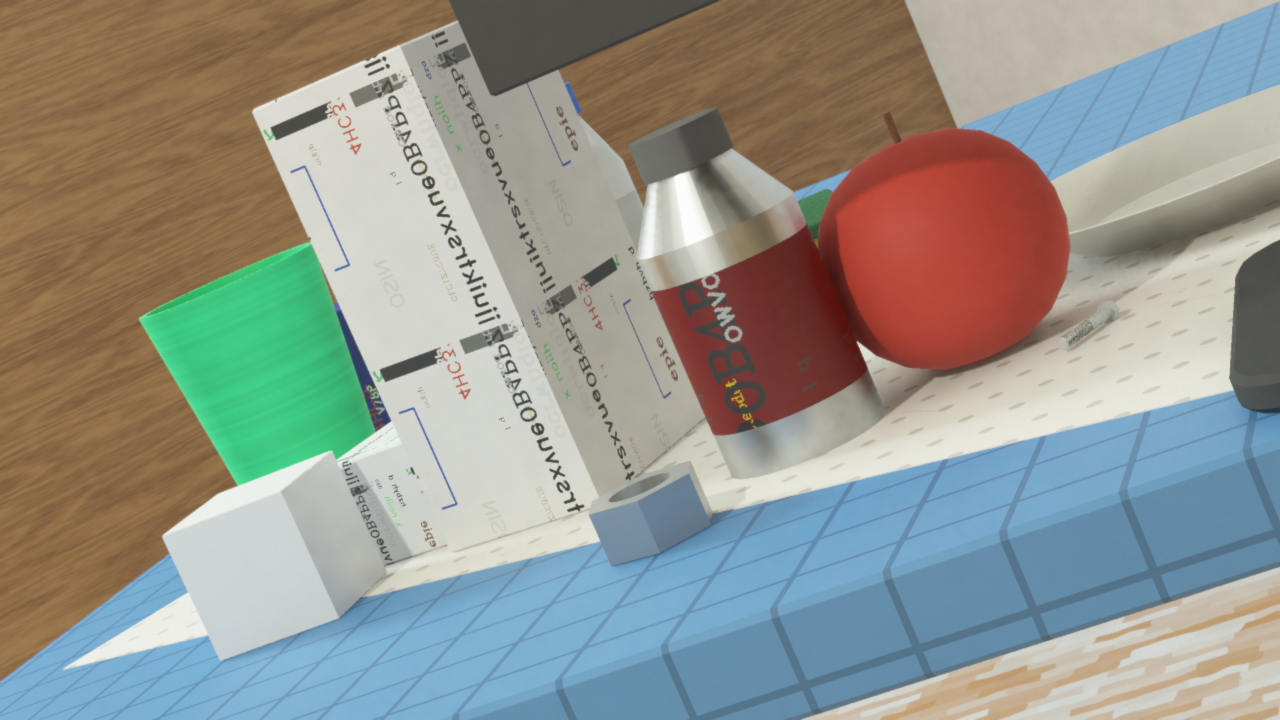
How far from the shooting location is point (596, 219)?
936 mm

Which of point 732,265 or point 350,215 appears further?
point 350,215

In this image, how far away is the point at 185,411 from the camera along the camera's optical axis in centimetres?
406.9

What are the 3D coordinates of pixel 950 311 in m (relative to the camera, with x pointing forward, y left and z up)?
(0.821, -0.095, 0.015)

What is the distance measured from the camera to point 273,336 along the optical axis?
40.67 inches

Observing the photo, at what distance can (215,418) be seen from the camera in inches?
41.16

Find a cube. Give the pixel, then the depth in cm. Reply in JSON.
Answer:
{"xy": [275, 556], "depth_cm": 88.8}

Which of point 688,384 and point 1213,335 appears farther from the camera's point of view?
point 688,384

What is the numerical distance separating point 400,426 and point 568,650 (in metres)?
0.210

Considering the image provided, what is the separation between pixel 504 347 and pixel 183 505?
323.2cm

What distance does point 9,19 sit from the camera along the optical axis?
398.7cm

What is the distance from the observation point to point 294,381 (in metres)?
1.038

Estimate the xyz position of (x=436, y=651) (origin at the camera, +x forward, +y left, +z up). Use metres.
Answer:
(0.781, 0.059, -0.085)

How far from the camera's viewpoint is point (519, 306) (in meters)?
0.877

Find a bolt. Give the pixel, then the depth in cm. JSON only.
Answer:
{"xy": [1090, 324], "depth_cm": 81.8}

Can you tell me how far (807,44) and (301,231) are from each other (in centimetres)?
122.6

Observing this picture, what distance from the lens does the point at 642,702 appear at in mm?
682

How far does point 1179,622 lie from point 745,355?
2.069 meters
